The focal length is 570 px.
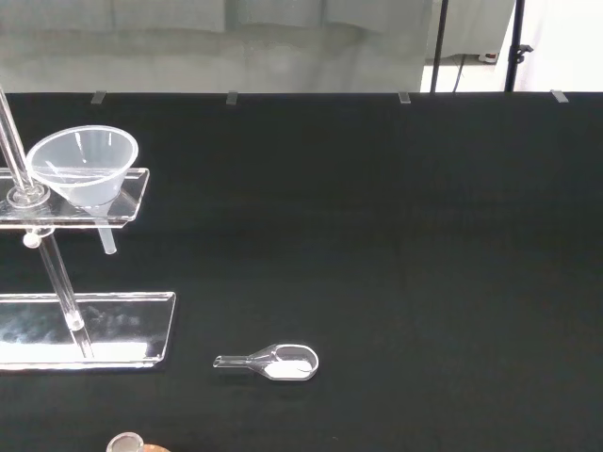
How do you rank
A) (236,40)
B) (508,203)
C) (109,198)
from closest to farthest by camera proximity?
1. (109,198)
2. (508,203)
3. (236,40)

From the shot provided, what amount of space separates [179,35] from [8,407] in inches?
38.30

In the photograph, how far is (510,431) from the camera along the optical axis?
548 millimetres

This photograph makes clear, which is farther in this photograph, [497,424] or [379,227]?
[379,227]

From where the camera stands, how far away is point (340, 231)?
2.503 ft

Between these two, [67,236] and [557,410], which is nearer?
[557,410]

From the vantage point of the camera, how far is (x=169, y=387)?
57.5 cm

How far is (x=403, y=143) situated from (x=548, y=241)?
281mm

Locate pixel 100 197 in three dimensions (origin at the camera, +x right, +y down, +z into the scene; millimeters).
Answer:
(-170, -25, 483)

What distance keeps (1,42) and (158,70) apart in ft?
1.13

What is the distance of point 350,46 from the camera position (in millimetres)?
1351

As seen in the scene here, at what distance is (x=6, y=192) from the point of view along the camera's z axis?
50.6 centimetres

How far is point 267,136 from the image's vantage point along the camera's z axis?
938 mm

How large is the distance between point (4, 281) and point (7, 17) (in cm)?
83.8

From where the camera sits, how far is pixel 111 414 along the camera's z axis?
55.2 cm

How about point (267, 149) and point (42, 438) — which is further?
point (267, 149)

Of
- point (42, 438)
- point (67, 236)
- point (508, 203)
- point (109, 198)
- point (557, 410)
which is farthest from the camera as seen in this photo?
point (508, 203)

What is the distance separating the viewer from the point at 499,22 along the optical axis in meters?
2.54

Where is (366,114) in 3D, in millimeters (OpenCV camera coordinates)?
(109, -196, 1002)

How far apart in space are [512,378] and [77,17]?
1.16 m

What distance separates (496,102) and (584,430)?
65.1cm

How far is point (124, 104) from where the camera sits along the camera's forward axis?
100.5 centimetres

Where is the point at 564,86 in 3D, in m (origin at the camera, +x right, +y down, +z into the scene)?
(0.545, -0.296, 1.217)
